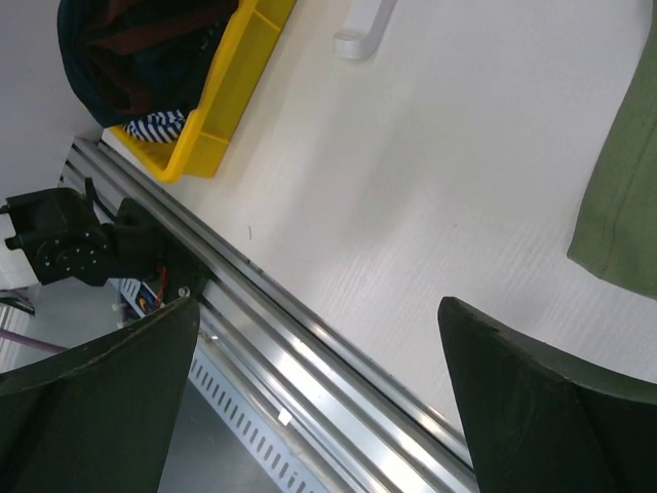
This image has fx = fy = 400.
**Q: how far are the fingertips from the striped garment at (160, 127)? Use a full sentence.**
The gap between the jaw tips and the striped garment is about 378 millimeters.

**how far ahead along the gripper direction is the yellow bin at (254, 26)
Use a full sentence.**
The axial distance from the jaws to the yellow bin is 323 millimeters.

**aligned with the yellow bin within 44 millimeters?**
No.

